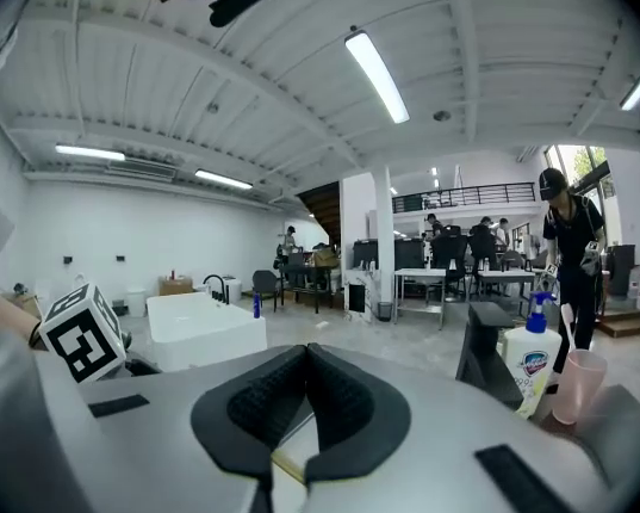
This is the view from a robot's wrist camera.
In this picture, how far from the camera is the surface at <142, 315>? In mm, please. 2775
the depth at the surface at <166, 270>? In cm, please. 366.7
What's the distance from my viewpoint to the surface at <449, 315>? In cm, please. 274.7
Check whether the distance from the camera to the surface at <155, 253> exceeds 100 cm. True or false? true
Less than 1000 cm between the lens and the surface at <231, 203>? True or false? true
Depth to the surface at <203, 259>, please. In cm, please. 444.4
